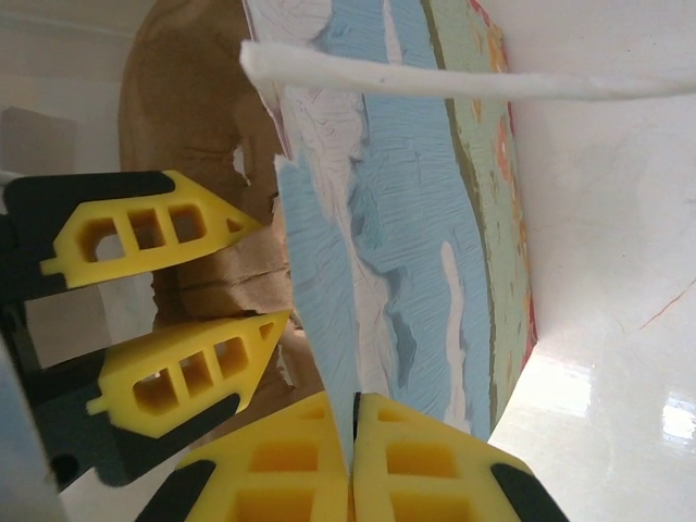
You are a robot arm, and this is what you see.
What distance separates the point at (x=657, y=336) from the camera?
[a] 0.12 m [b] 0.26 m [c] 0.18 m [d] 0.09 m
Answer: b
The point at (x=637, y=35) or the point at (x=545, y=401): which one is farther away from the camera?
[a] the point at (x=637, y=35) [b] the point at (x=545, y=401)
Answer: b
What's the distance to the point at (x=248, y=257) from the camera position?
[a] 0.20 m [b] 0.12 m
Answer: b
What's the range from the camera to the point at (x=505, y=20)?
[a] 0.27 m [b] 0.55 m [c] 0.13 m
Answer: a
